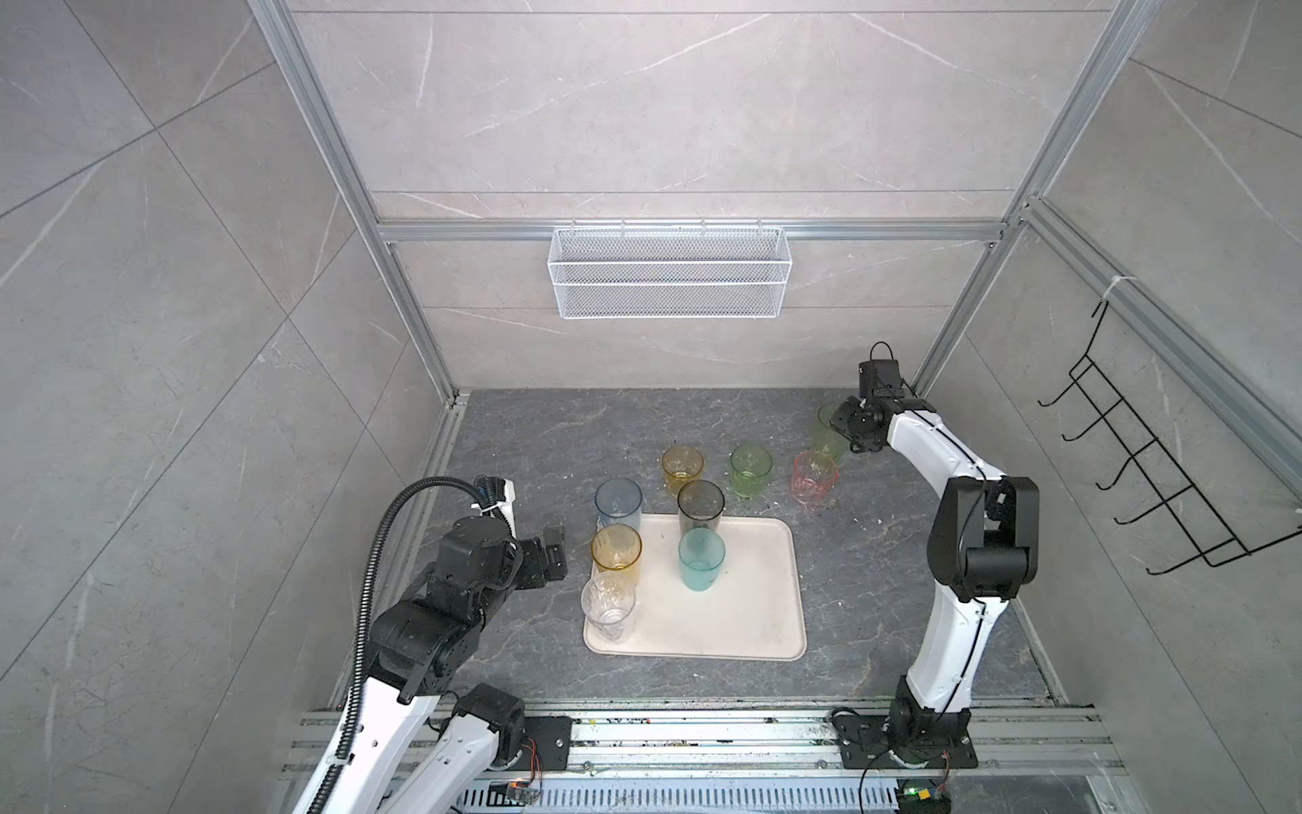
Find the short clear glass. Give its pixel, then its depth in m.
(607, 610), 0.879 m
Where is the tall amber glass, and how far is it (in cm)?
(620, 545), 86.4 cm
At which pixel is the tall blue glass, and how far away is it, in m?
(619, 494), 0.874 m
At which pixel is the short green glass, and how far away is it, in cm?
(749, 467), 104.6 cm
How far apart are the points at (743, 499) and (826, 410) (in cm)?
25.0
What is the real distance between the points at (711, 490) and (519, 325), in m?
0.59
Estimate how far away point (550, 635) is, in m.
0.86
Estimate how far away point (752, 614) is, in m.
0.88
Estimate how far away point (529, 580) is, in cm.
61.9
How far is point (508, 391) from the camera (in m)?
1.24
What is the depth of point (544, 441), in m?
1.14
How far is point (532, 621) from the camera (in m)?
0.87
